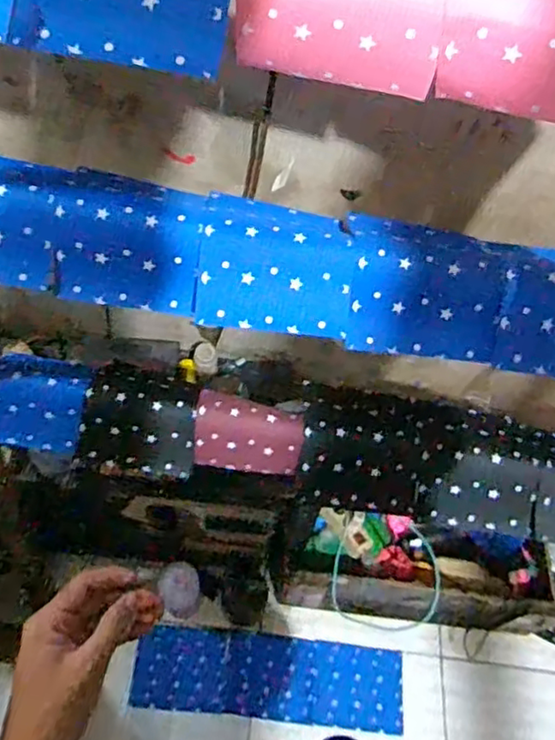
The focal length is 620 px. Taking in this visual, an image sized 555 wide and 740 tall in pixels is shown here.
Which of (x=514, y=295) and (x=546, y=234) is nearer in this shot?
(x=514, y=295)

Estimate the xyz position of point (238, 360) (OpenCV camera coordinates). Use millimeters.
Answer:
(-76, -26, 1211)

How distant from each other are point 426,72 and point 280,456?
529mm

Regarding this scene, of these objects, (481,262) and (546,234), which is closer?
(481,262)

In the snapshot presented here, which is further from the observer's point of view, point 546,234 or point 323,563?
point 323,563

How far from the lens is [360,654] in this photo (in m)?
1.538

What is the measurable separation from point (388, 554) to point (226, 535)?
38.7 centimetres

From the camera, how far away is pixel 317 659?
1534 mm

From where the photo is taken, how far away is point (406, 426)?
83.5 cm

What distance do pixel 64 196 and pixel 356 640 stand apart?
50.12 inches

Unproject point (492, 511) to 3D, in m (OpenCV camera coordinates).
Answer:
(0.278, 0.175, 0.860)

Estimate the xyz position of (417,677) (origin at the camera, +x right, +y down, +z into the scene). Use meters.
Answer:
(0.306, 0.657, 1.521)

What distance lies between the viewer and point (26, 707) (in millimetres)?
458

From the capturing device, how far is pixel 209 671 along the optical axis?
1.513m

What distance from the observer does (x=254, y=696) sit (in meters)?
1.510

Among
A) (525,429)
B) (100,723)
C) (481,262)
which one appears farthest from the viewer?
(100,723)

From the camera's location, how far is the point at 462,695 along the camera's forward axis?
1.499 m

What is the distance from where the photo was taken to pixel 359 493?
2.768 feet

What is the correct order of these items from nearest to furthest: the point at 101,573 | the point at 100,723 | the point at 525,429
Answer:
the point at 101,573
the point at 525,429
the point at 100,723

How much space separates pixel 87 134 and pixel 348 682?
51.31 inches

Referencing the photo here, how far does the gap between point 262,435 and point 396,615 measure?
86.4cm

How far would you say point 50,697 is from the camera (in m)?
0.458

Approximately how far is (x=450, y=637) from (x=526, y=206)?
1073mm
